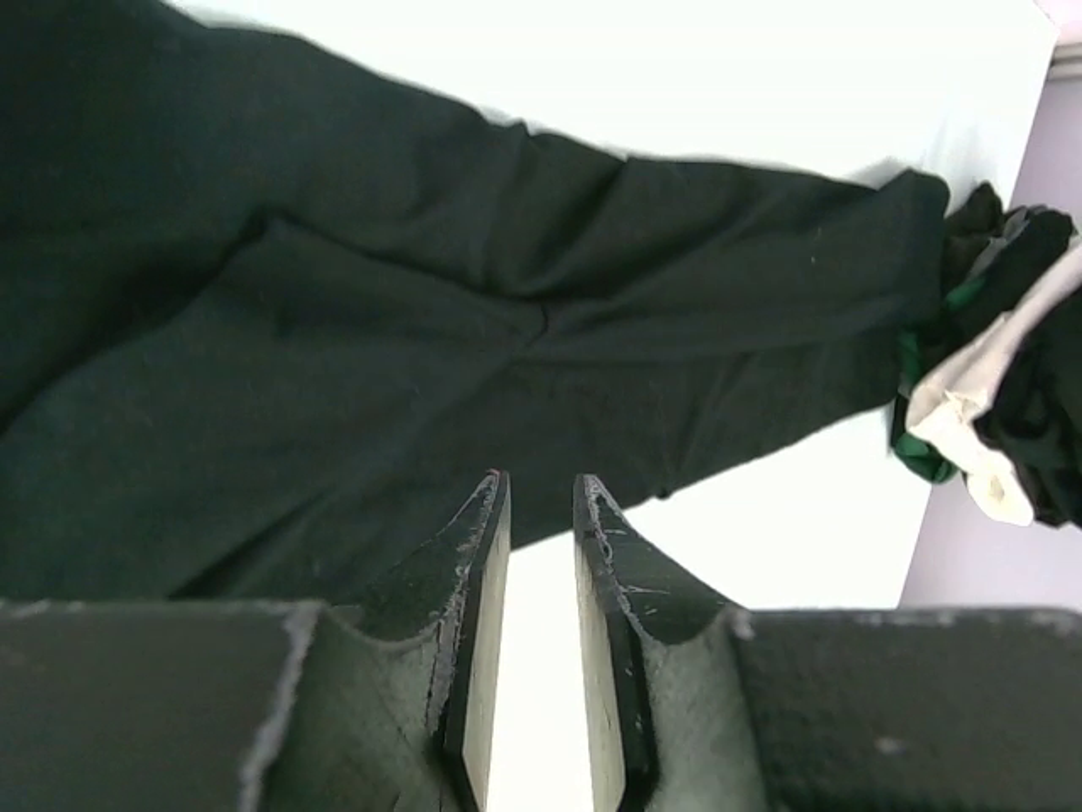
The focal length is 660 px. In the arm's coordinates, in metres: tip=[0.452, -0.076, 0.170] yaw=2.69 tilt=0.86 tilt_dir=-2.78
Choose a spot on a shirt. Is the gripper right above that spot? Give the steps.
Shirt: at (338, 339)
Going straight down, the gripper lands at: (327, 381)
Offset right in the image ≈ 0.006 m
Offset up in the image ≈ 0.015 m
Image right, in the arm's axes = (cos(yaw), sin(yaw)) = (cos(2.69), sin(2.69)) = (-0.900, 0.436)
Image up, in the arm's axes = (-sin(yaw), cos(yaw)) = (-0.436, -0.900)
Move = offset right * image right + offset up * image up = 0.006 * (-0.900, 0.436) + 0.015 * (-0.436, -0.900) = (-0.012, -0.011) m
Goal = tip + move = (0.452, -0.076) + (-0.012, -0.011) = (0.440, -0.087) m
Distance to move = sqrt((-0.012)^2 + (-0.011)^2) = 0.016 m
Lined up (within 0.02 m)? 0.016 < 0.02, so yes
